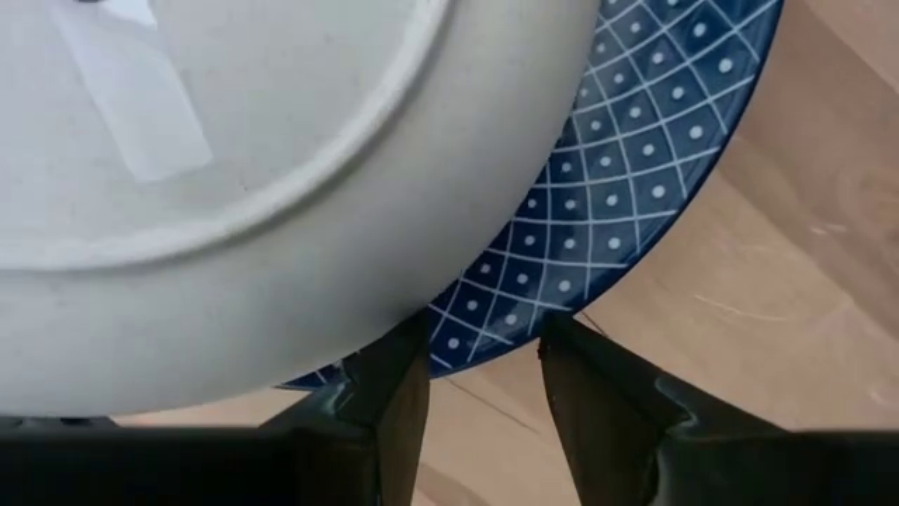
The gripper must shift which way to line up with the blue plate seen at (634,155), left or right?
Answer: right
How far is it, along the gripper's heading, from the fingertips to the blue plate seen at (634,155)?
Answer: 1.5cm
